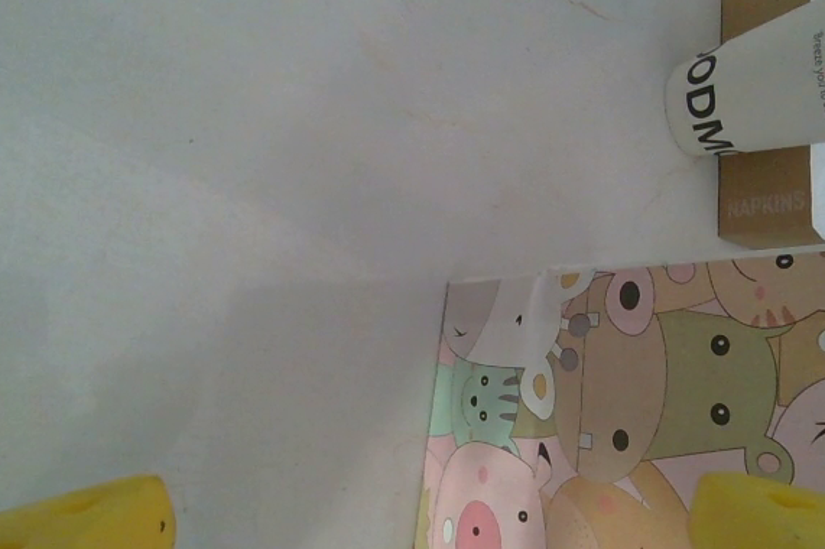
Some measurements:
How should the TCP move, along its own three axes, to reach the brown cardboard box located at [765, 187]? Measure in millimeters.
224 millimeters to the right, 28 millimeters down, 299 millimeters forward.
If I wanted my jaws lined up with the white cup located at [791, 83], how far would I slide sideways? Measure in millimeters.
193 millimeters to the right.
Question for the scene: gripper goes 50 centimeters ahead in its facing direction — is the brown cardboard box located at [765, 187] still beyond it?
No.
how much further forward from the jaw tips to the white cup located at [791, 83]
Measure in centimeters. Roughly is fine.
Approx. 25 centimeters.
